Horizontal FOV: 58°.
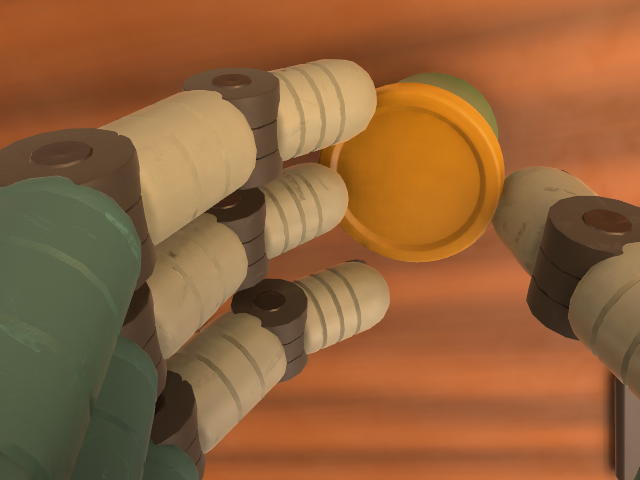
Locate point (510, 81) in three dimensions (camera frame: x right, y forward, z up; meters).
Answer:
(0.078, 0.238, 0.065)

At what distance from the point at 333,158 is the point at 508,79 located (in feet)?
0.289

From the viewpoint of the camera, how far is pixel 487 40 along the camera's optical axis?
233 mm

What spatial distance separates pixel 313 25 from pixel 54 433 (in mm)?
207

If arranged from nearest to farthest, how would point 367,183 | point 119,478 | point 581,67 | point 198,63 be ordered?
point 119,478 → point 367,183 → point 581,67 → point 198,63

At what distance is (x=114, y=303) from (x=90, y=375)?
1.5cm

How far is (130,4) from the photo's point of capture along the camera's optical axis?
9.88 inches

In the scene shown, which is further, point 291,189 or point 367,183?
point 367,183

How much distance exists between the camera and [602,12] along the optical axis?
22.2cm

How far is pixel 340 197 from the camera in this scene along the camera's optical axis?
194mm

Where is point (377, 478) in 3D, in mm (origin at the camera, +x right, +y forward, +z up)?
(35, 350, -144)

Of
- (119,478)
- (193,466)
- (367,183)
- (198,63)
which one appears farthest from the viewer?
(198,63)

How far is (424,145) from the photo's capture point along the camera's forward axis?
0.629 feet

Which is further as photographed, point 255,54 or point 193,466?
point 255,54

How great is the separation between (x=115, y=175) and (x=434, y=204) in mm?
121

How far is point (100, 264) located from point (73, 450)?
3.0 centimetres

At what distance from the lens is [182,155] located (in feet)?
0.420

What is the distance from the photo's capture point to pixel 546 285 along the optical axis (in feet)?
0.545

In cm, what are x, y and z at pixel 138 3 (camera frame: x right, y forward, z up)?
(-7.8, 25.0, 10.2)

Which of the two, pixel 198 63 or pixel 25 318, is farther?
pixel 198 63

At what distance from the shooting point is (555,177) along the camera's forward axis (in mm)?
184

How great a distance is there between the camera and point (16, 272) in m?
0.082

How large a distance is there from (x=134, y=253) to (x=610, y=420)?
284 millimetres
